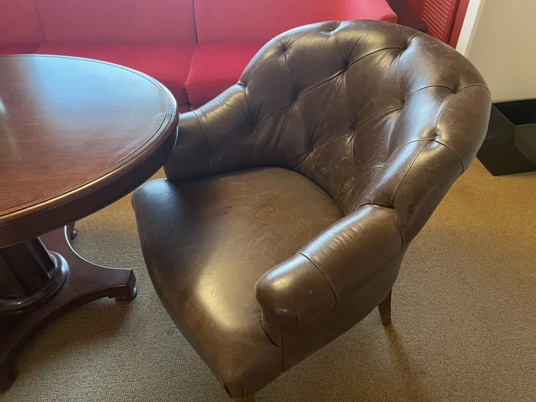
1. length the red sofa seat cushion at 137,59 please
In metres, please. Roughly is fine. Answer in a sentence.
The real-world length of the red sofa seat cushion at 137,59 comes to approximately 0.5 metres.
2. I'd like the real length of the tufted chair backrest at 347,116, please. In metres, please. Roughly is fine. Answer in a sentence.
At full length, the tufted chair backrest at 347,116 measures close to 0.7 metres.
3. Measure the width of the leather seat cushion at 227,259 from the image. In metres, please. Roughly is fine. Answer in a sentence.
The leather seat cushion at 227,259 is approximately 0.5 metres in width.
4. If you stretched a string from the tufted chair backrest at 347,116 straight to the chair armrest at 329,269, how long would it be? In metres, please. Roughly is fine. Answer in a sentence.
The actual distance between the tufted chair backrest at 347,116 and the chair armrest at 329,269 is close to 0.5 metres.
